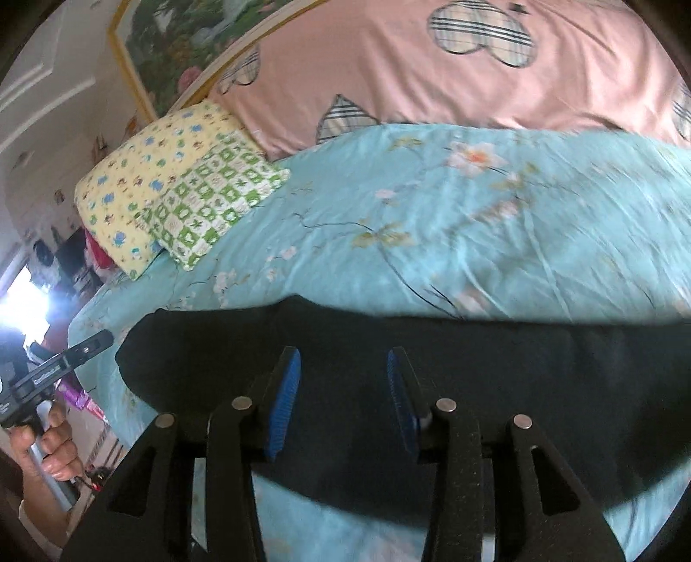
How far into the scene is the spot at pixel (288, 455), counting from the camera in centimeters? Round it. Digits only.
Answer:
15
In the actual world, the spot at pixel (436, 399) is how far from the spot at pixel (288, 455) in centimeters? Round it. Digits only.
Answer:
13
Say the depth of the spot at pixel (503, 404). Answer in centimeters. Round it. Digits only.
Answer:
12
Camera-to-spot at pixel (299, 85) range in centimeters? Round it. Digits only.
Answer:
48
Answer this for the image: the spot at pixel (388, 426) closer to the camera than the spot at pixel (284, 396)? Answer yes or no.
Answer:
no
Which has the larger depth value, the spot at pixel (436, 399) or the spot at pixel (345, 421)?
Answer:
spot at pixel (345, 421)
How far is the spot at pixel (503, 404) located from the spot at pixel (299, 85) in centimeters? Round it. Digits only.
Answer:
67
